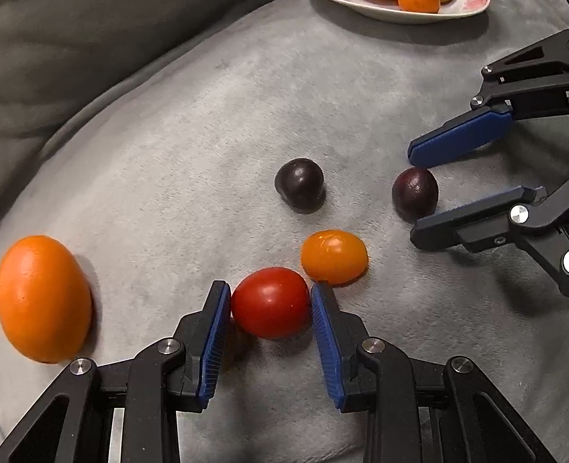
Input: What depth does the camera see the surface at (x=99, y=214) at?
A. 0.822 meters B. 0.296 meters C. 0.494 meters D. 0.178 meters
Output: D
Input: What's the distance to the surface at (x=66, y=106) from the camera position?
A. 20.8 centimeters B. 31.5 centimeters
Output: A
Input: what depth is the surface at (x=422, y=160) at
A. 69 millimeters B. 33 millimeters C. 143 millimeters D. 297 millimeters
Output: C
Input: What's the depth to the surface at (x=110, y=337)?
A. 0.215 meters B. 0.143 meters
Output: B
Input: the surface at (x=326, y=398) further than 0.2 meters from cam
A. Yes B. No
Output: B
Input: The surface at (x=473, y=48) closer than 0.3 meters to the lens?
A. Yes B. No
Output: A
